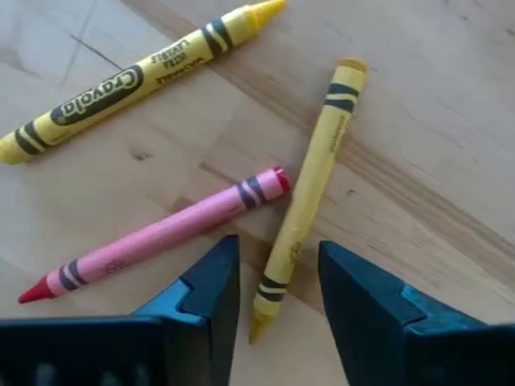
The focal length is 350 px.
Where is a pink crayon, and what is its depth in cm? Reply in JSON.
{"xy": [155, 238], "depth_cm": 10.3}
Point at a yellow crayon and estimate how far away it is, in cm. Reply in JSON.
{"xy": [305, 198], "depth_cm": 10.4}
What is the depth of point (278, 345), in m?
0.115
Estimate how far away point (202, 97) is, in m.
0.101
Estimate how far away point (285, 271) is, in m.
0.105
